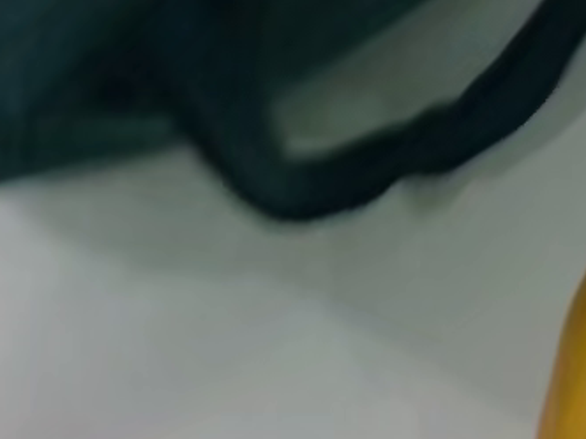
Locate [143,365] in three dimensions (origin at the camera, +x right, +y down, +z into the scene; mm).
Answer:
(-41, 41, 304)

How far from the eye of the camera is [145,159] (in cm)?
31.7

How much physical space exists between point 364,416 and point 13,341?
104 mm

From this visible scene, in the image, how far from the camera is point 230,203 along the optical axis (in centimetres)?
30.8

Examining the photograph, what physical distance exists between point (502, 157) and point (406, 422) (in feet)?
0.25

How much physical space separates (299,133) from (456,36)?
5.2 centimetres

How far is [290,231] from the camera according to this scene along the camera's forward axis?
30.2cm

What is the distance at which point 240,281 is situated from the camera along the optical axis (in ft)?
0.99

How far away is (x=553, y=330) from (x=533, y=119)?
58mm

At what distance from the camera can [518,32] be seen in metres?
0.29

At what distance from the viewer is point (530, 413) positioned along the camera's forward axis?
0.28 meters

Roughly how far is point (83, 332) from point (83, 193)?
41mm

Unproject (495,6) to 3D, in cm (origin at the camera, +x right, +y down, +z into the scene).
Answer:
(5.6, -6.0, 29.4)

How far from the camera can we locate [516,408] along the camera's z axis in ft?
0.92

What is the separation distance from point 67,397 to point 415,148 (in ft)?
0.39

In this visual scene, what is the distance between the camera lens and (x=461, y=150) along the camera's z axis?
28.7cm

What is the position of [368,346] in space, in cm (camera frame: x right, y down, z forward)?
(2.0, 3.4, 29.1)

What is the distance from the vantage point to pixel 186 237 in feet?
1.01
